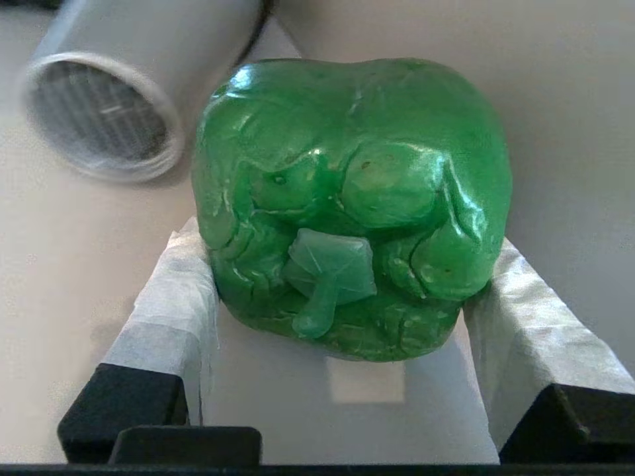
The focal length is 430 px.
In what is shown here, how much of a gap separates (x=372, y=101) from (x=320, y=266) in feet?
0.11

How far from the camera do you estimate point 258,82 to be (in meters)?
0.09

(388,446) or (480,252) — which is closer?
(480,252)

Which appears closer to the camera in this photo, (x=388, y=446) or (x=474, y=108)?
(x=474, y=108)

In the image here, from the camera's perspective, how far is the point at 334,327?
3.90 inches

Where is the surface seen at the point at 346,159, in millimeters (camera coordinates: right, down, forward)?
(5, -14, 79)

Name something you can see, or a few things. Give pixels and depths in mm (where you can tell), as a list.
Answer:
- green bell pepper [351,199]: 80 mm
- grey hair dryer [102,112]

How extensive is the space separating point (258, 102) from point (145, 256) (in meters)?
0.09

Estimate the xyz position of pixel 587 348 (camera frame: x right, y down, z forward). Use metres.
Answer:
(0.047, 0.019, 0.075)

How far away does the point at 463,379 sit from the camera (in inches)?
5.47

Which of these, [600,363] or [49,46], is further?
[49,46]

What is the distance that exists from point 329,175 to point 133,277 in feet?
0.31

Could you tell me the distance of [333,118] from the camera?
0.08m

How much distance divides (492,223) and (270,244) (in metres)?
0.04

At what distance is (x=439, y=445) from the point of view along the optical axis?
128 millimetres

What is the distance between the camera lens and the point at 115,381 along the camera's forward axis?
0.212 ft

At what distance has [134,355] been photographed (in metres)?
0.07

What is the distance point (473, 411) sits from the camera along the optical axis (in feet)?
0.44
